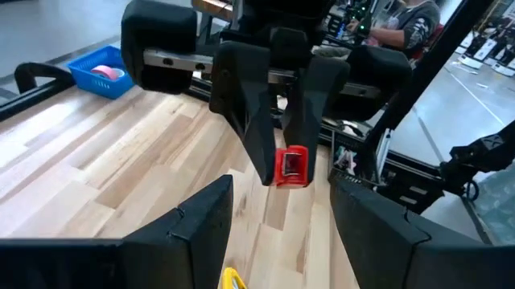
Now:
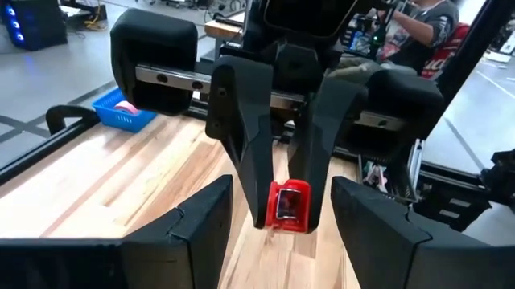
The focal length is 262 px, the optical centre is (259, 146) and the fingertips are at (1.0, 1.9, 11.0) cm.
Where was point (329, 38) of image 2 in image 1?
[315, 19]
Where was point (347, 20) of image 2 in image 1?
[331, 2]
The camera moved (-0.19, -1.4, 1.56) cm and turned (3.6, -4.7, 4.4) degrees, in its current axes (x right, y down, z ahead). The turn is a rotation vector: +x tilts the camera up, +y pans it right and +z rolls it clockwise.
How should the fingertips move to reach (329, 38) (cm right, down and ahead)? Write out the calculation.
Match in image 1: (315, 19)
Lens distortion: small
With the camera's turn undone = (315, 19) rotated by (-3.6, 4.7, -4.4) degrees = (327, 32)
Shift in y = 32 − 38 = -6 px, too small to triangulate
Depth by eye ≈ 15.8 cm
Right of the camera = (x − centre x) × depth ÷ focal length = (329 − 259) × 15.8 ÷ 262 = 4.2 cm
Down from the camera = (y − centre y) × depth ÷ focal length = (38 − 146) × 15.8 ÷ 262 = -6.5 cm
Offset = (right, down, depth) − fingertips = (4.2, -6.5, 15.8) − (1.0, 1.9, 11.0) = (3.2, -8.4, 4.8) cm
If I closed now, would that point be between the fingertips? no
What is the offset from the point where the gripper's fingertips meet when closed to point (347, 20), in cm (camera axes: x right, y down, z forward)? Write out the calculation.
Match in image 1: (331, 2)
Lens distortion: small
With the camera's turn undone = (331, 2) rotated by (-3.6, 4.7, -4.4) degrees = (341, 14)
Shift in x = 341 − 347 = -6 px, too small to triangulate
Depth by eye ≈ 14.8 cm
Right of the camera = (x − centre x) × depth ÷ focal length = (347 − 259) × 14.8 ÷ 262 = 5.0 cm
Down from the camera = (y − centre y) × depth ÷ focal length = (20 − 146) × 14.8 ÷ 262 = -7.1 cm
Offset = (right, down, depth) − fingertips = (5.0, -7.1, 14.8) − (1.0, 1.9, 11.0) = (4.0, -9.0, 3.8) cm
If I closed now, would that point be between the fingertips? no
